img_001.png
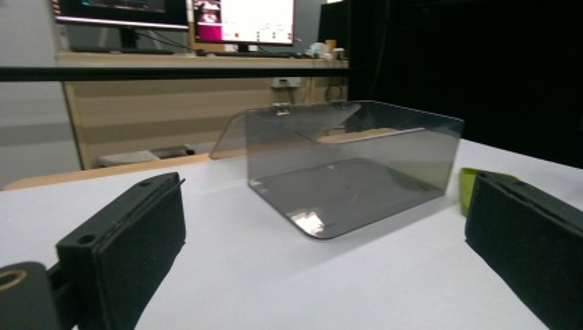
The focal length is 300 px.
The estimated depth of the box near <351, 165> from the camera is 26.5 centimeters.
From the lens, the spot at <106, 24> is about 144.7 centimeters away.
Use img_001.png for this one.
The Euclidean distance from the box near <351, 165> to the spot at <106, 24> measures 166.9 centimeters.
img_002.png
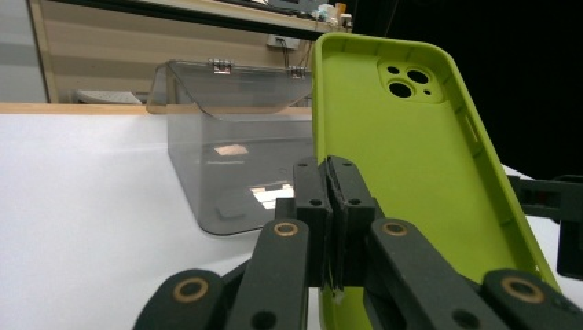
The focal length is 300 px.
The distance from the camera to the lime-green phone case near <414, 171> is 11.5 centimeters.
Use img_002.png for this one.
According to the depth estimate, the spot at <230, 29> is 137.6 centimeters from the camera.
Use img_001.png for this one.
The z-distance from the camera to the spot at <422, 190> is 35.0 centimeters.
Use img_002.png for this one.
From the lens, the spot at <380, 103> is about 14.0 centimeters away.
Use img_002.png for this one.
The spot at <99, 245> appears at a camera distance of 20.3 centimeters.
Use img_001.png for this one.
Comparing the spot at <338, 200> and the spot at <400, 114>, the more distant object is the spot at <400, 114>.
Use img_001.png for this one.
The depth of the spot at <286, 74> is 132.6 centimeters.
